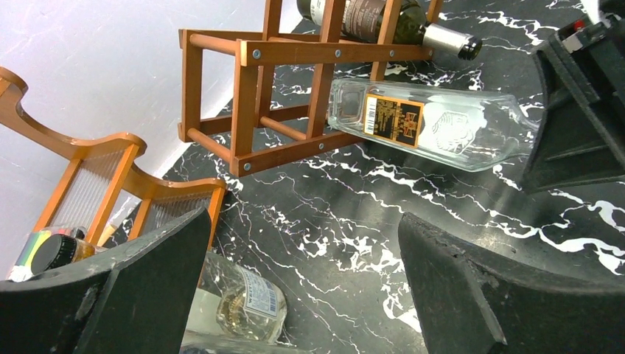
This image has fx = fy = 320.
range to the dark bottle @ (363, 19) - 45.2 cm
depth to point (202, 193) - 52.8 cm
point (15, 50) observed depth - 44.9 cm
